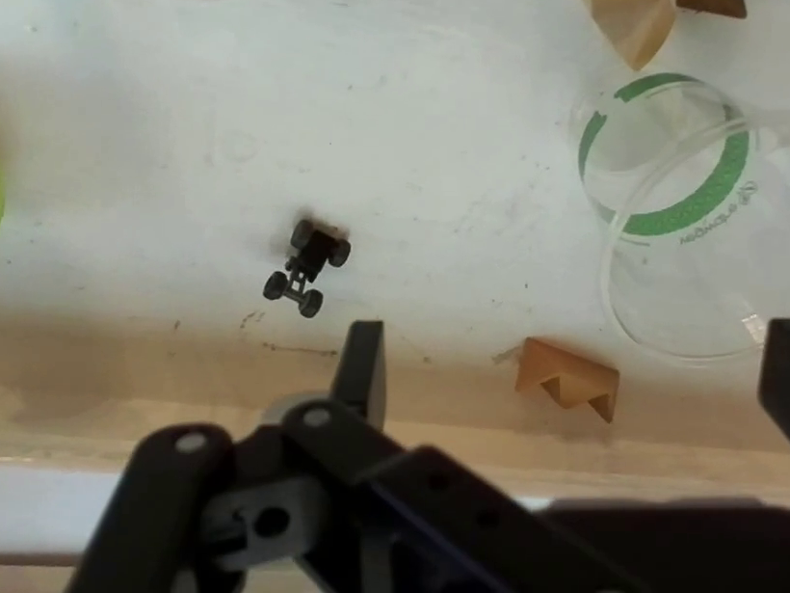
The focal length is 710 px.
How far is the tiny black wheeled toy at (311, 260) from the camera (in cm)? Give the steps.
True span ≈ 3.8 cm
Opposite edges: (291, 300), (329, 225)
Span in the image = √((329 − 291)² + (300 − 225)²) = 84 px
Depth = focal length × true span ÷ span in the image = 710 × 3.8 ÷ 84 = 32.1 cm
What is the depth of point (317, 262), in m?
0.314
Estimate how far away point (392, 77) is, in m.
0.284
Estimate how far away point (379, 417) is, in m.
0.135
